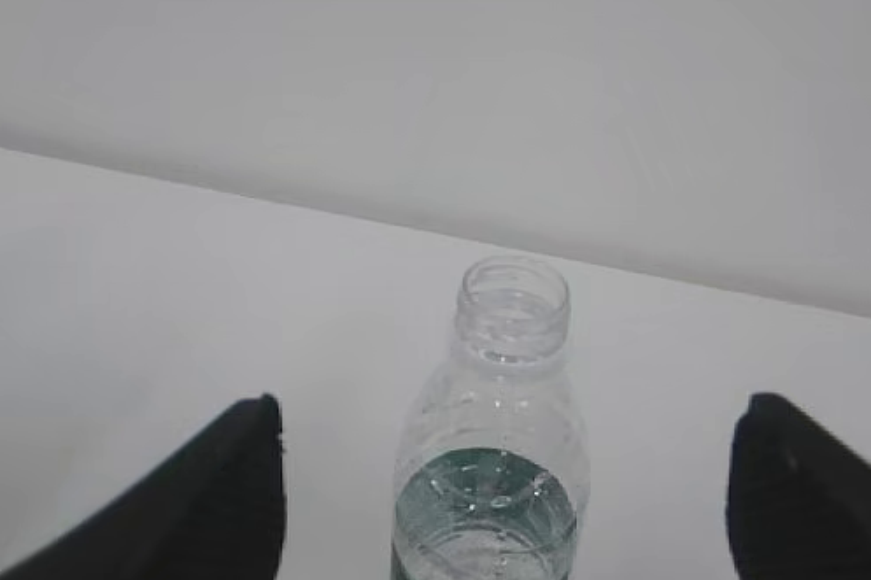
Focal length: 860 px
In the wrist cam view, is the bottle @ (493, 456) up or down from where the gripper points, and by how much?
About 0.079 m down.
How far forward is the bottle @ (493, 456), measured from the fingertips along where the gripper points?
Approx. 0.093 m.
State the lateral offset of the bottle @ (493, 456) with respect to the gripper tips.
Estimate: 0.001 m left.
